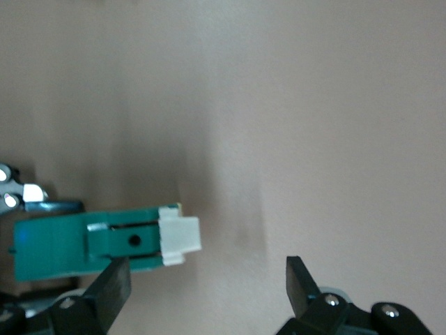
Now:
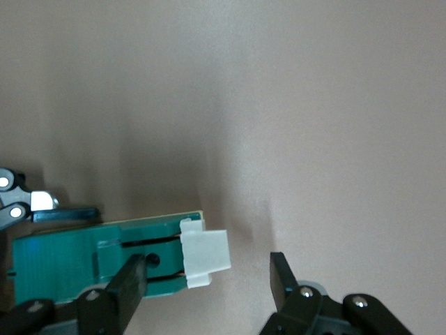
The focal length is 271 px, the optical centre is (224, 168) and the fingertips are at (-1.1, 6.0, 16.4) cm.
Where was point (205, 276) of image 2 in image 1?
[179, 255]
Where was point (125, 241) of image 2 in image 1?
[111, 225]
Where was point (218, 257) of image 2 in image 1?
[190, 239]
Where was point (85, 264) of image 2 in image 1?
[76, 244]
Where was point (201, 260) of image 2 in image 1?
[176, 241]
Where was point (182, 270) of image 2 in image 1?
[159, 250]
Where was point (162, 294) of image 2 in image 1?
[142, 270]
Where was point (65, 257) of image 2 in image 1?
[58, 239]
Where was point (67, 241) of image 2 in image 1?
[60, 225]
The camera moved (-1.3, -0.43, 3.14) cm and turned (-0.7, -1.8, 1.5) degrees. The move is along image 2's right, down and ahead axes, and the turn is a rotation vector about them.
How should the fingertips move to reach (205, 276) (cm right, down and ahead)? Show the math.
Match in image 1: (179, 255)
Lens distortion: small
With the camera's turn undone = (179, 255) rotated by (0.7, 1.8, -1.5) degrees = (190, 252)
Shift in y = 252 - 276 = -24 px
Pixels from centre = 252 - 168 = 84 px
Depth = (focal length * move down - pixels from centre * move ahead) / shift = (271 * (-0.43) - 84 * 3.14) / (-24) = (-116.53 - 263.76) / (-24) = -380.29 / (-24) = 15.8 cm
Right of the camera = (x - centre x) * depth / focal length = (205 - 224) * 15.8 / 271 = -1.1 cm
Down from the camera = (y - centre y) * depth / focal length = (276 - 168) * 15.8 / 271 = 6.3 cm
From the fingertips = (right, down, depth) - fingertips = (-1.1, 6.3, 15.8) - (-1.1, 6.0, 16.4) = (0.0, 0.3, -0.6) cm
Would the fingertips close on that exact spot? yes
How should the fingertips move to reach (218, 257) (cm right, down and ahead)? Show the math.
Match in image 1: (190, 239)
Lens distortion: small
With the camera's turn undone = (190, 239) rotated by (0.7, 1.8, -1.5) degrees = (201, 236)
Shift in y = 236 - 257 = -21 px
Pixels from centre = 236 - 168 = 68 px
Depth = (focal length * move down - pixels from centre * move ahead) / shift = (271 * (-0.43) - 68 * 3.14) / (-21) = (-116.53 - 213.52) / (-21) = -330.05 / (-21) = 15.7 cm
Right of the camera = (x - centre x) * depth / focal length = (218 - 224) * 15.7 / 271 = -0.3 cm
Down from the camera = (y - centre y) * depth / focal length = (257 - 168) * 15.7 / 271 = 5.2 cm
From the fingertips = (right, down, depth) - fingertips = (-0.3, 5.2, 15.7) - (-1.1, 6.0, 16.4) = (0.8, -0.8, -0.7) cm
Would the fingertips close on that exact spot? yes
